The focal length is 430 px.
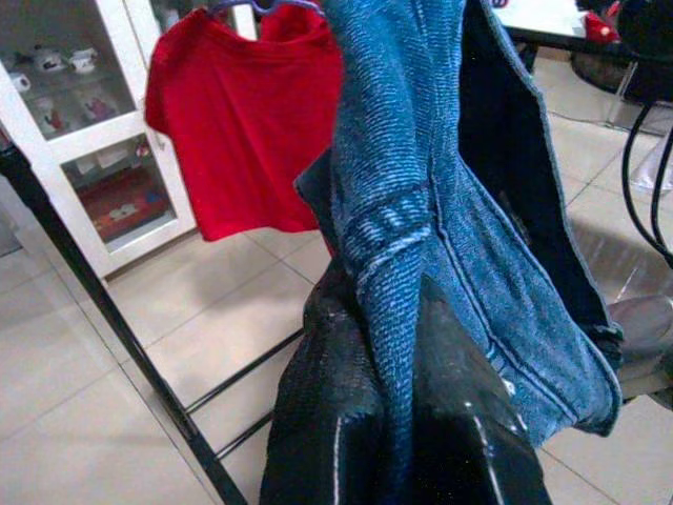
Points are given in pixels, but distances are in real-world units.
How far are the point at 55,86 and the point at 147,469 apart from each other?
3.128ft

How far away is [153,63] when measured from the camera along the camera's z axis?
66.6 cm

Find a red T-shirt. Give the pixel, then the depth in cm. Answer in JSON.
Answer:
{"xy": [247, 117], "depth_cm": 71.1}

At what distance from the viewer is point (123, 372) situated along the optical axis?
1053 millimetres

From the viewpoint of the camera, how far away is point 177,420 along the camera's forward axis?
2.906 ft

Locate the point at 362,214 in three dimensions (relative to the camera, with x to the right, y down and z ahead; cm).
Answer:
(0.3, -0.6, 7.1)

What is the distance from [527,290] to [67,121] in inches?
54.22

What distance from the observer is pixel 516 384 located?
12.7 centimetres

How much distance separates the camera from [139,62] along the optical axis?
108.3 cm

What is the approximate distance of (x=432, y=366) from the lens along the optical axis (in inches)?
2.37

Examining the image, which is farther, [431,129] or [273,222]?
[273,222]

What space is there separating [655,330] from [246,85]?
24.52 inches

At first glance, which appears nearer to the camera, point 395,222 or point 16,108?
point 395,222

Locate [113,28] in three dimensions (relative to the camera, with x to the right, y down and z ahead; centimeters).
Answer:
(-54.7, -53.5, 101.0)

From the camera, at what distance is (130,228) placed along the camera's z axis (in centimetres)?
134.6

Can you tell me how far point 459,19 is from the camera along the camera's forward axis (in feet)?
0.319

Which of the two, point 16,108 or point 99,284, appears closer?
point 99,284

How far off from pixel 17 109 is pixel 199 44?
57.8 centimetres
